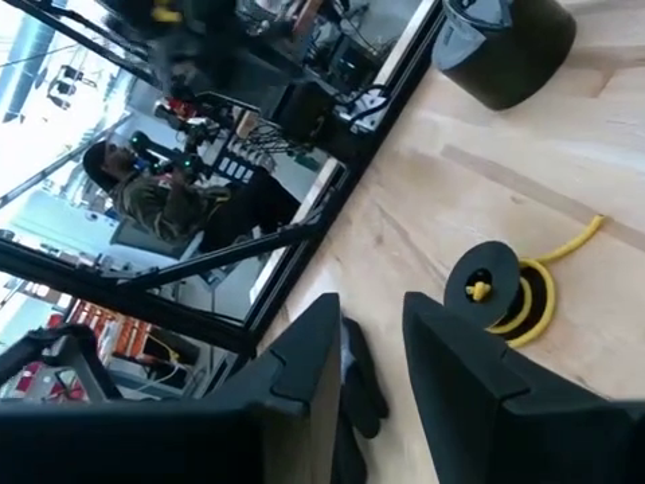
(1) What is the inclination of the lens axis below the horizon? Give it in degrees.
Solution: approximately 21°
